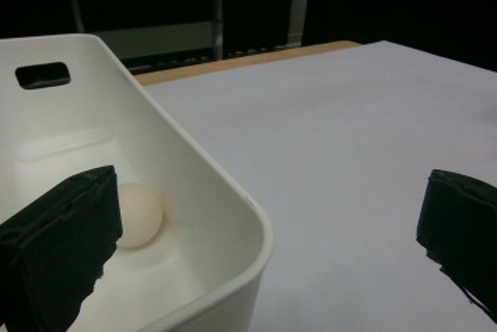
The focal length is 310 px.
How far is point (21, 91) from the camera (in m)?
0.26
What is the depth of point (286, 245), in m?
0.21
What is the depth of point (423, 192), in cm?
26.2
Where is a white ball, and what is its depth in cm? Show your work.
Position in the image: (140, 208)
Edges: (139, 244), (140, 186)
Size in pixels = √((140 − 139)² + (244 − 186)²) = 58 px
True size ≈ 3.7 cm
Depth = focal length × true size ÷ size in pixels = 310 × 3.7 ÷ 58 = 19.8 cm
